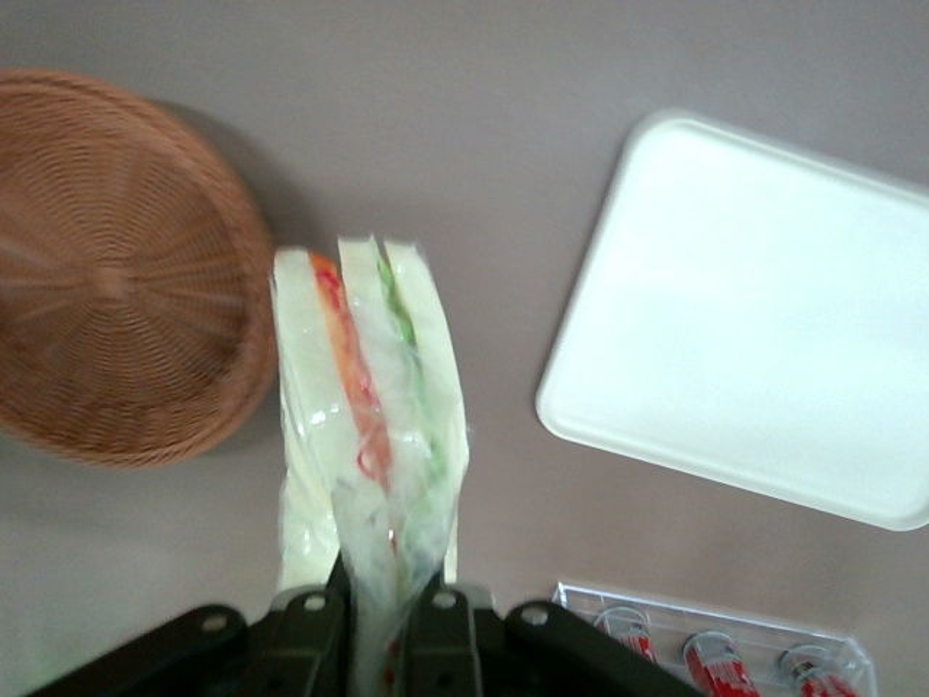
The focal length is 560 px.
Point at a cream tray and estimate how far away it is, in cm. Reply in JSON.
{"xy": [756, 321], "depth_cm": 45.8}
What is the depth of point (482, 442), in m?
0.501
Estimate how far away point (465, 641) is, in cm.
9.7
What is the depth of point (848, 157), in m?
0.419
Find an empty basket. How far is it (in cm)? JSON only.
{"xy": [116, 275], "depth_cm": 44.4}
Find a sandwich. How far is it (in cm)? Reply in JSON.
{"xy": [369, 421], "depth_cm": 14.2}
